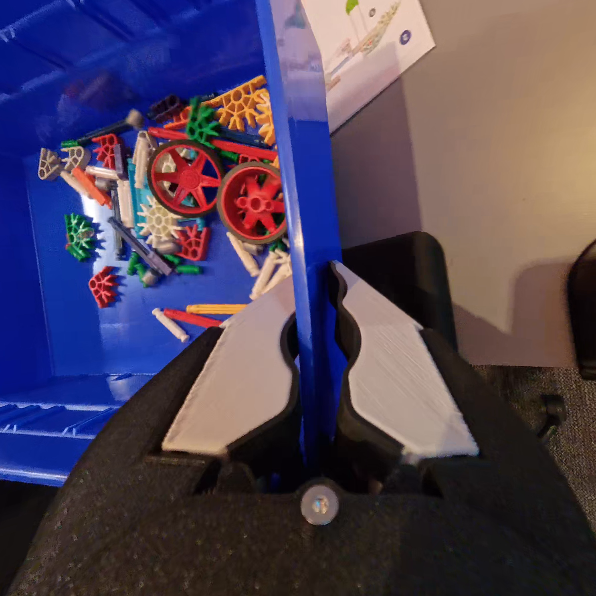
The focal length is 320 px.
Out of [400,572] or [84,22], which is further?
[84,22]

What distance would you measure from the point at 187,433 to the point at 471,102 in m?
0.193

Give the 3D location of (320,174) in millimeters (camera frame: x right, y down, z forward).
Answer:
(10, -51, 134)

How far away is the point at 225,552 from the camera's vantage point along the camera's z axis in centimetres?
4.7

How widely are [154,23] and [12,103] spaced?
11.4 cm

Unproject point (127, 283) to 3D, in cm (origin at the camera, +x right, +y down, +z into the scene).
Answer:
(-12.0, -1.0, 24.0)

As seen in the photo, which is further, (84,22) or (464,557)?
(84,22)

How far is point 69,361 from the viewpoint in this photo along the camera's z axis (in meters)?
0.263

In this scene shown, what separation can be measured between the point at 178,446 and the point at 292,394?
0.98 inches

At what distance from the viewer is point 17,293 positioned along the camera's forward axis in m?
0.256

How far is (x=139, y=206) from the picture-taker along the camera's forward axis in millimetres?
228

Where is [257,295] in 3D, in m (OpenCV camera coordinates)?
(-0.023, -0.001, 0.194)

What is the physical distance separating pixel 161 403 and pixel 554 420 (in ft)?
3.223

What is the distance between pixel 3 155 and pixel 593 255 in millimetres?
377

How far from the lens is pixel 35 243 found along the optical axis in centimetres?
26.7

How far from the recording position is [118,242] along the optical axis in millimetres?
236

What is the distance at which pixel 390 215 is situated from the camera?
7.88 inches

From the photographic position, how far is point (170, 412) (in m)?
0.072

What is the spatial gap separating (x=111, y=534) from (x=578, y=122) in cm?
20.5

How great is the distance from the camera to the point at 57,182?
10.05 inches
